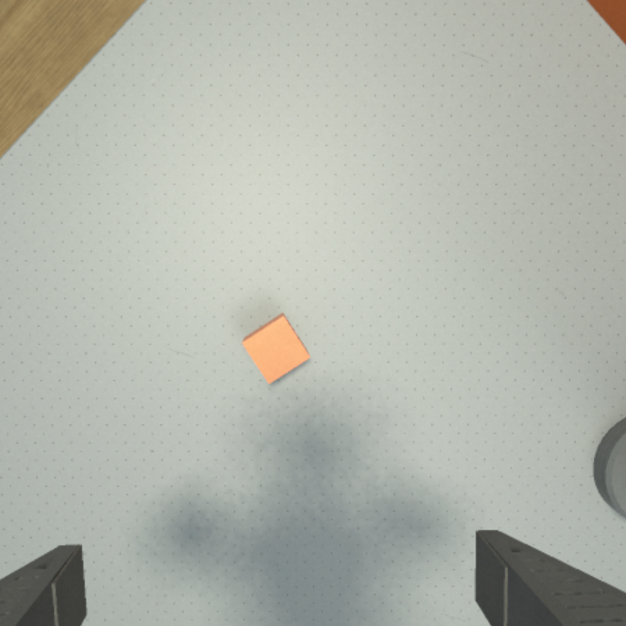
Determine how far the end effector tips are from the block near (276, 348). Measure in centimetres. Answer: 27.0 cm.
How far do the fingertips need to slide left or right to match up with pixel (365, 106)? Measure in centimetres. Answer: Right 6.7 cm.
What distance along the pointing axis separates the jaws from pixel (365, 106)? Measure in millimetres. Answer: 305 mm.
